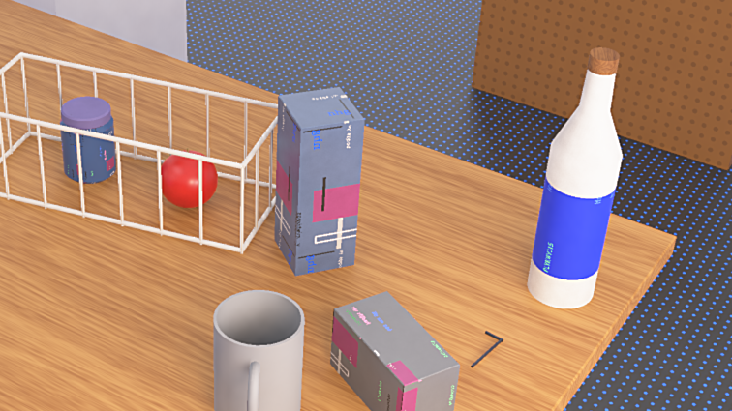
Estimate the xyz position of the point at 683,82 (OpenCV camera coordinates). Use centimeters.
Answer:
(71.7, -27.8, 280.0)

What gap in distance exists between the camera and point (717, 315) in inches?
94.27

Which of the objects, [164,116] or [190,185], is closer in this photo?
[190,185]

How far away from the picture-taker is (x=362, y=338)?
3.979 ft

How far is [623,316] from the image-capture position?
1408mm

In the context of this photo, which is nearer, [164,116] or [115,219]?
[115,219]

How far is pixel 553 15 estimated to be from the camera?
289.3 centimetres

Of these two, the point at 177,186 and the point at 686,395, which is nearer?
the point at 177,186

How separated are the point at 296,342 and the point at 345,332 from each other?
0.09 m

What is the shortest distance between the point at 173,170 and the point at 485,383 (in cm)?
46.3

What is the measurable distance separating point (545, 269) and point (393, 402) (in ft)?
0.93

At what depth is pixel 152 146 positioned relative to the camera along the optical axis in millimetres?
1398

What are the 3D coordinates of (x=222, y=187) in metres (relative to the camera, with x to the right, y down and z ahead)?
(-0.182, -0.023, 1.559)

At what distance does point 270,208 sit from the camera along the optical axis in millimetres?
1516

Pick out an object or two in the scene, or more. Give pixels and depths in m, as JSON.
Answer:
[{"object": "jar", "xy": [91, 148], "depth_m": 1.512}, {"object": "mug", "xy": [258, 372], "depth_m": 1.130}, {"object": "bottle", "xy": [578, 193], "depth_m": 1.311}, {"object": "box", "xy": [318, 179], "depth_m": 1.350}]

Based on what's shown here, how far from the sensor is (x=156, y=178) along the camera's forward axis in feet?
5.14

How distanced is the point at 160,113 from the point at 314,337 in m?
0.52

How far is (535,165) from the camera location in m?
2.81
